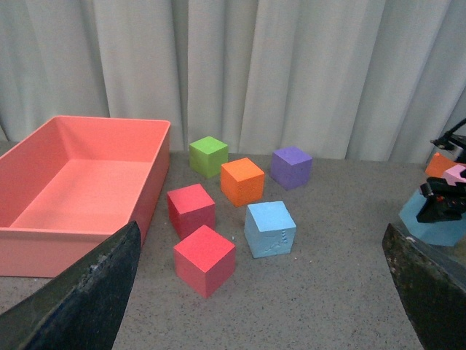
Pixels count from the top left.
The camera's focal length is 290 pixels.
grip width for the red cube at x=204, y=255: 8 centimetres
